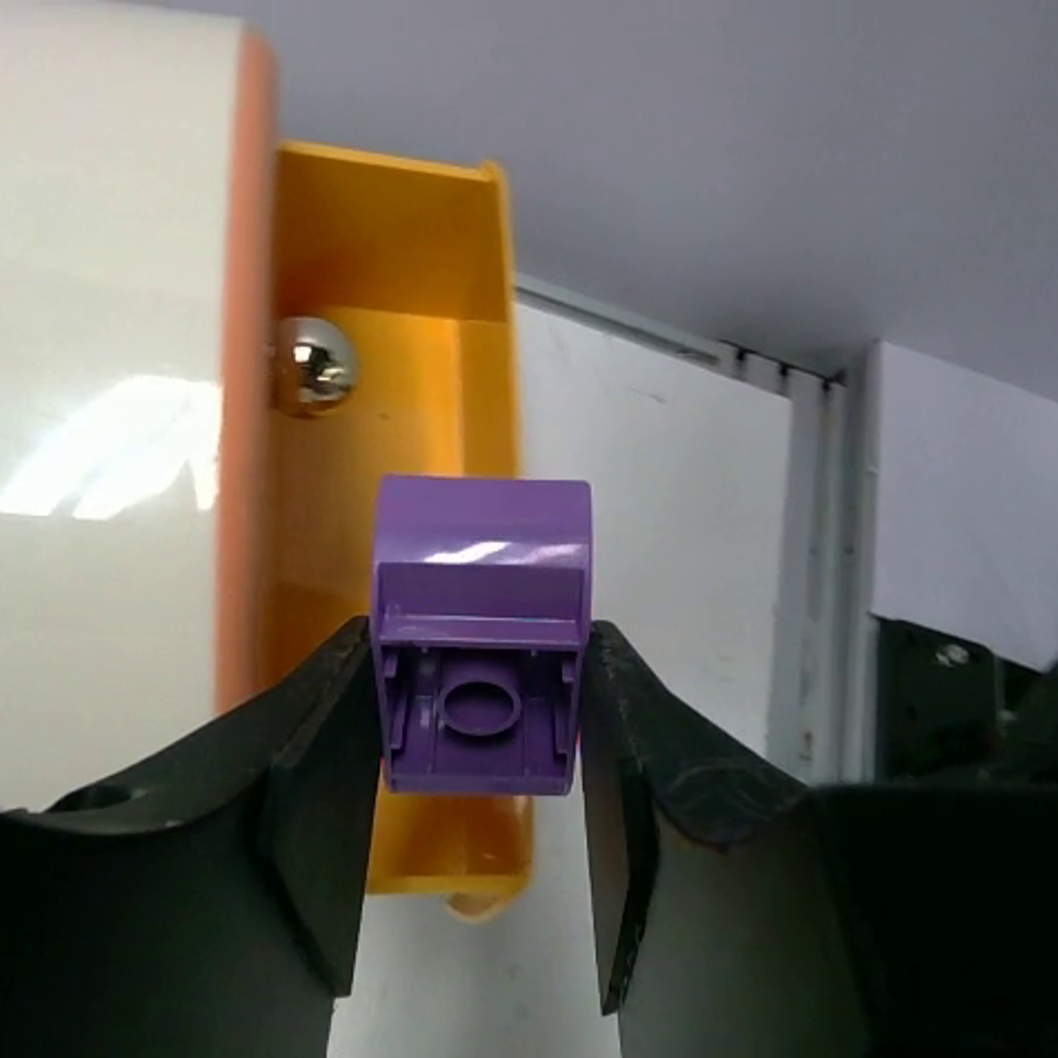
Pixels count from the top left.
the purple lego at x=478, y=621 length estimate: 5.0 centimetres
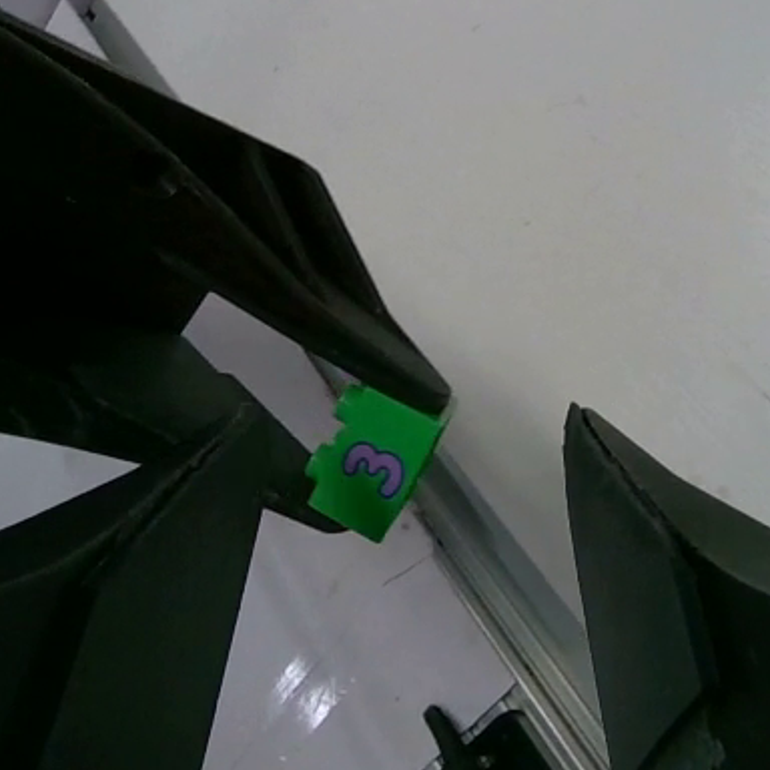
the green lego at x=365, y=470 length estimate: 3.2 centimetres
